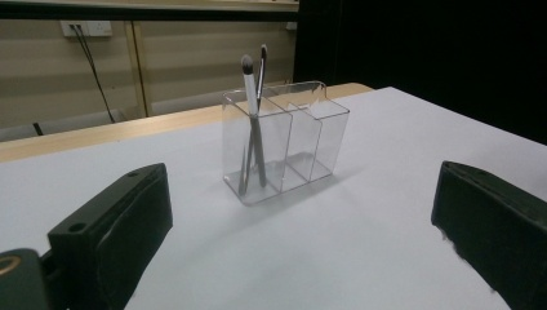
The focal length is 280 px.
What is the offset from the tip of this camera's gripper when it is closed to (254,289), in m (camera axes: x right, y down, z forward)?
(-0.024, 0.095, 0.098)

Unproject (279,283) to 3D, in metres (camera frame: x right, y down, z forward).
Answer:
(0.004, 0.100, 0.218)

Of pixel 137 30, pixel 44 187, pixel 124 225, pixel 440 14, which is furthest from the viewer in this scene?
pixel 137 30

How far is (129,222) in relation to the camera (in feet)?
0.22

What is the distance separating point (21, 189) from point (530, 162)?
659 millimetres

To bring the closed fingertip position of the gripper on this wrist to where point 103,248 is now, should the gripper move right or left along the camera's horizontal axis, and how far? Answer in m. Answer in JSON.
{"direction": "left", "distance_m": 0.045}

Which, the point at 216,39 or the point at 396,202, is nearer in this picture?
the point at 396,202

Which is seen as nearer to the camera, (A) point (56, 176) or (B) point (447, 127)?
(A) point (56, 176)

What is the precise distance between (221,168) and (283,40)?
1.69m

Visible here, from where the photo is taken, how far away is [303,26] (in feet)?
4.45

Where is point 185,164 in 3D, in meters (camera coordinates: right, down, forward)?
(-0.107, 0.011, 0.336)

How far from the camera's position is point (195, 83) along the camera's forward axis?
5.197 feet

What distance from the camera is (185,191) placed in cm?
29.6

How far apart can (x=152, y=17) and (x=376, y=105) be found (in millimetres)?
796

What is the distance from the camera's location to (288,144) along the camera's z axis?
27.0cm

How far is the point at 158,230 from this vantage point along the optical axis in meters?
0.08

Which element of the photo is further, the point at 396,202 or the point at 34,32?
the point at 34,32

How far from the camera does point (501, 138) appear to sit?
1.590 feet

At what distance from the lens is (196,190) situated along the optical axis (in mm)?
300

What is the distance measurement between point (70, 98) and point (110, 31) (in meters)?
0.34

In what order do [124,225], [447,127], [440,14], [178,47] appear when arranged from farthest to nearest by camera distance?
[178,47] > [440,14] > [447,127] > [124,225]

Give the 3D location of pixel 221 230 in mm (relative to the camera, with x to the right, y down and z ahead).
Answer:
(-48, 69, 257)

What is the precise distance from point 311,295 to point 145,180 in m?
0.18

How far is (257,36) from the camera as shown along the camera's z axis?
1.70 metres

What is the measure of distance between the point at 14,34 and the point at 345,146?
1.28m

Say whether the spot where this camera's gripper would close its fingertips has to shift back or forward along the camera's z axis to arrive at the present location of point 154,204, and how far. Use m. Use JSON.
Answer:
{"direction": "back", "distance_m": 0.033}

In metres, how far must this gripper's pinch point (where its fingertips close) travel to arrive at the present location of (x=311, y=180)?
0.22
